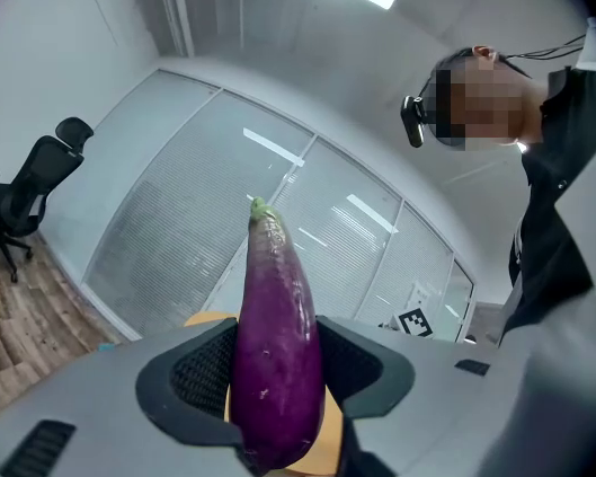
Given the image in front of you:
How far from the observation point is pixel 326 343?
8.3 cm

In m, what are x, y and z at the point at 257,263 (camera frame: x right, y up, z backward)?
(-0.024, -0.015, -0.098)

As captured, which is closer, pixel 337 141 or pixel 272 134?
pixel 272 134

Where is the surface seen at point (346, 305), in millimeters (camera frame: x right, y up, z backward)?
(417, -559, -1390)

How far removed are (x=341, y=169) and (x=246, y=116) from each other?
1.088 m

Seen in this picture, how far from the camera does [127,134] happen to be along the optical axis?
1052mm

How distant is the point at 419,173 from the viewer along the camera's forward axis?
75.28 inches

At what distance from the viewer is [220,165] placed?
1.274m

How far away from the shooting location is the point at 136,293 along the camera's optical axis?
3.087ft

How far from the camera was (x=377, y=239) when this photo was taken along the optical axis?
1568mm

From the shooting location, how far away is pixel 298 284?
94 millimetres

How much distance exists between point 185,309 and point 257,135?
1614 millimetres

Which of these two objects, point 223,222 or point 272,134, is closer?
point 223,222

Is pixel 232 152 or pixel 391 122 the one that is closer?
pixel 232 152

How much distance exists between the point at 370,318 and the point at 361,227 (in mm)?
825

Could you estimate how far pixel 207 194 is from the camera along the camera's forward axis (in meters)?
1.211

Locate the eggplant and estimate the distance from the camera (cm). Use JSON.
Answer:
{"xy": [276, 361], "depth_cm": 7.0}

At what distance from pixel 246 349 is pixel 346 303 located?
147.3cm
